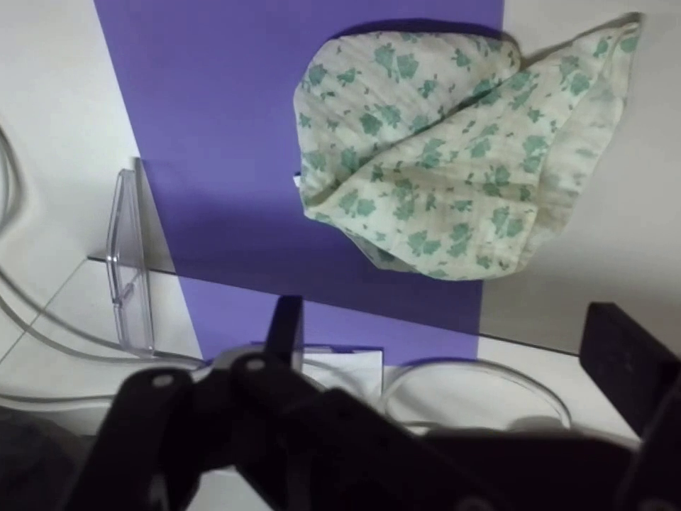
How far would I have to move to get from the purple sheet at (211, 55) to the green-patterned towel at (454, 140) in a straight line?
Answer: 6.7 in
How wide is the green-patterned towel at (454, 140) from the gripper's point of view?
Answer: 8.1 in
